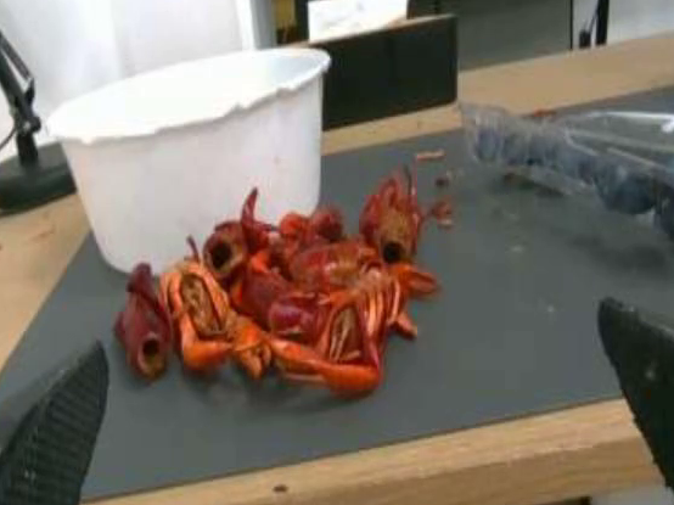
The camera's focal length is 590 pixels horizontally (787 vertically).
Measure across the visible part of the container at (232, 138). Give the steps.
True size ≈ 19.1 cm
Edge pixels: (80, 199), (320, 104)
Size in the image = √((320 − 80)² + (199 − 104)²) = 258 px
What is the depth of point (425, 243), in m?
0.419
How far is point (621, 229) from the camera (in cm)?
38.6
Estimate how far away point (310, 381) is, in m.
0.291
